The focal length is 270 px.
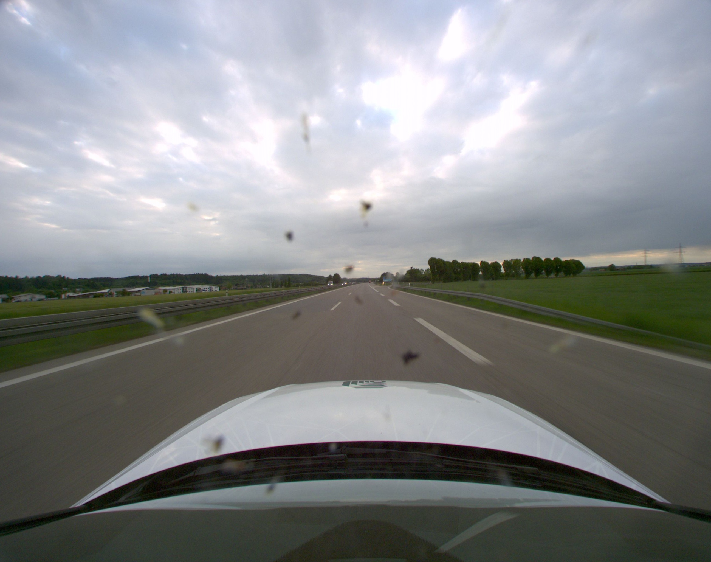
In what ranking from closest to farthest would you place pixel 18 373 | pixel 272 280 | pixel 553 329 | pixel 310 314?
pixel 18 373 → pixel 553 329 → pixel 310 314 → pixel 272 280

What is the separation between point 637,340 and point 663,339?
419mm

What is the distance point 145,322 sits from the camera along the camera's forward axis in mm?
9626

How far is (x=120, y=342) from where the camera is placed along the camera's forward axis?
286 inches

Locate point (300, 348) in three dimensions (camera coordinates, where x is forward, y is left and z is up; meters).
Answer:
(6.20, 1.41, -1.60)

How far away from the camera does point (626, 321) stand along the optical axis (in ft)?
23.1

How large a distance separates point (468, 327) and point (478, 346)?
2580 mm

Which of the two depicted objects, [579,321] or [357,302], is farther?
[357,302]

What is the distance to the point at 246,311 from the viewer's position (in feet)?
49.0

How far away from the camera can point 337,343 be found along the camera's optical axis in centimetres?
670

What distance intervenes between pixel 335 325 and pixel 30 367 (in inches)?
274

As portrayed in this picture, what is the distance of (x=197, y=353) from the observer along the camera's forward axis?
5.95 m

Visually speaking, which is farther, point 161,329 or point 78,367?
point 161,329

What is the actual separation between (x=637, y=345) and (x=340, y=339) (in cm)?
681

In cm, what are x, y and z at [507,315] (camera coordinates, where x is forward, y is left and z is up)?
(1121, -618, -151)

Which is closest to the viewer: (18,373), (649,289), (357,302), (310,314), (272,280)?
(18,373)

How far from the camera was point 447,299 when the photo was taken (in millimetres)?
20223

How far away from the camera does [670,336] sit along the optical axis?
5.76 metres

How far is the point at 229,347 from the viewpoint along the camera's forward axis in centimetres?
643

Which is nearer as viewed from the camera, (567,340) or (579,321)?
(567,340)

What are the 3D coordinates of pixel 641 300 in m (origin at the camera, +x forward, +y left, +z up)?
(18.11, -19.10, -1.39)

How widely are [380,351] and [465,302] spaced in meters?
12.6

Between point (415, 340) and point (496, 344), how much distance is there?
186 centimetres
